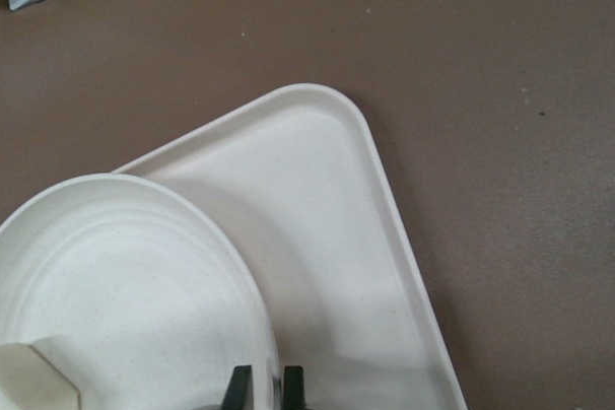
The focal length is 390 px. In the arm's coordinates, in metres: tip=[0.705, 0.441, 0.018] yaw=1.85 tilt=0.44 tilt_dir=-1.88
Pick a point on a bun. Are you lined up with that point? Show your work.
Bun: at (16, 401)
Going straight down, the gripper lands at: (267, 387)
Gap right in the picture ≈ -0.116 m
Gap up in the picture ≈ -0.009 m
Picture right, in the arm's axes = (cos(yaw), sin(yaw)) = (cos(1.85), sin(1.85)) = (-0.276, 0.961)
Picture up, in the arm's axes = (-sin(yaw), cos(yaw)) = (-0.961, -0.276)
Move = gap right × picture right + gap up × picture up = -0.116 × (-0.276, 0.961) + (-0.009) × (-0.961, -0.276) = (0.041, -0.109) m
Goal = tip + move = (0.705, 0.441) + (0.041, -0.109) = (0.746, 0.332) m
Distance to move = √(0.041² + (-0.109)²) = 0.116 m
Lined up (within 0.02 m)? 0.116 ≥ 0.02, so no
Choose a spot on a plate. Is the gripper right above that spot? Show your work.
Plate: at (118, 285)
Going straight down, the gripper lands at: (267, 387)
Gap right in the picture ≈ -0.086 m
Gap up in the picture ≈ 0.044 m
Picture right, in the arm's axes = (cos(yaw), sin(yaw)) = (cos(1.85), sin(1.85)) = (-0.276, 0.961)
Picture up, in the arm's axes = (-sin(yaw), cos(yaw)) = (-0.961, -0.276)
Move = gap right × picture right + gap up × picture up = -0.086 × (-0.276, 0.961) + 0.044 × (-0.961, -0.276) = (-0.019, -0.095) m
Goal = tip + move = (0.705, 0.441) + (-0.019, -0.095) = (0.686, 0.346) m
Distance to move = √((-0.019)² + (-0.095)²) = 0.097 m
Lined up (within 0.02 m)? 0.097 ≥ 0.02, so no
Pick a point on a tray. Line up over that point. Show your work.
Tray: at (320, 233)
Going straight down, the gripper lands at: (267, 387)
Gap right in the picture ≈ 0.020 m
Gap up in the picture ≈ 0.065 m
Picture right, in the arm's axes = (cos(yaw), sin(yaw)) = (cos(1.85), sin(1.85)) = (-0.276, 0.961)
Picture up, in the arm's axes = (-sin(yaw), cos(yaw)) = (-0.961, -0.276)
Move = gap right × picture right + gap up × picture up = 0.020 × (-0.276, 0.961) + 0.065 × (-0.961, -0.276) = (-0.068, 0.001) m
Goal = tip + move = (0.705, 0.441) + (-0.068, 0.001) = (0.637, 0.442) m
Distance to move = √((-0.068)² + 0.001²) = 0.068 m
Lined up before the move (within 0.02 m)? 0.068 ≥ 0.02, so no
